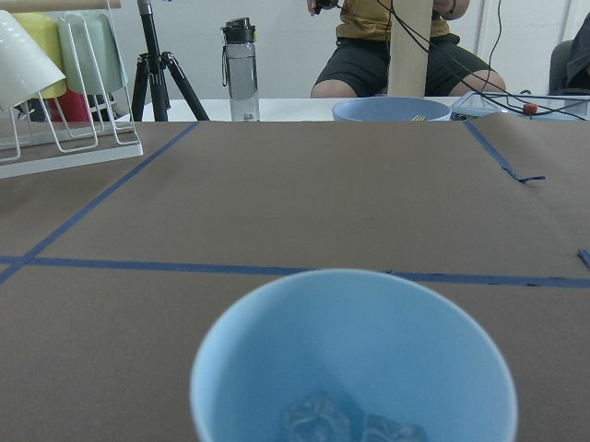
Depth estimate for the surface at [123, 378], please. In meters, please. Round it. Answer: 0.23 m.
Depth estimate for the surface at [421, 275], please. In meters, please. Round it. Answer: 0.31 m.
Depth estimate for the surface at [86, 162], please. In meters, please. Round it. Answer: 0.56 m.
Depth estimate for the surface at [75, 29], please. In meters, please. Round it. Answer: 0.48 m.
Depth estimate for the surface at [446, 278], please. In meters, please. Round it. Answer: 0.30 m.
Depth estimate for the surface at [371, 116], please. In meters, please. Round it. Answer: 0.89 m.
